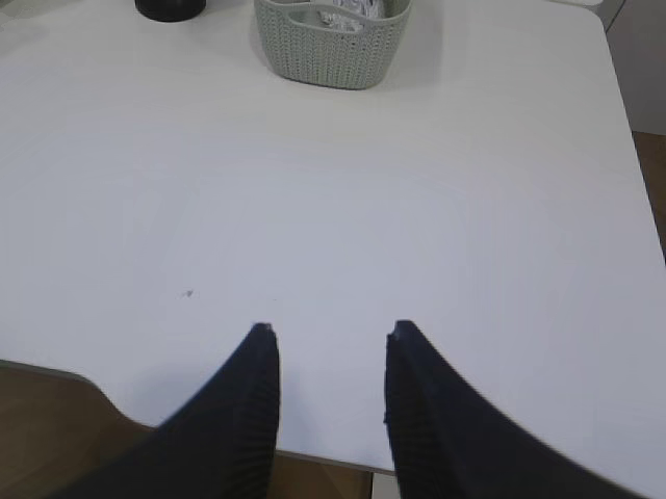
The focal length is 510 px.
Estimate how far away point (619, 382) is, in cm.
37.7
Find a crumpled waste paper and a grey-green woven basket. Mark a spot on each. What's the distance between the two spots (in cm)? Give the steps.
Crumpled waste paper: at (353, 23), depth ~ 45.6 cm
Grey-green woven basket: at (333, 47), depth ~ 47.7 cm
Difference across the image ~ 2.2 cm
Depth difference = 47.7 - 45.6 = 2.1 cm
Total distance = sqrt(difference across the image**2 + depth difference**2) = sqrt(2.2**2 + 2.1**2) = 3.0 cm
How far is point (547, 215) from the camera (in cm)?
45.9
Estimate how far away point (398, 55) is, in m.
0.569
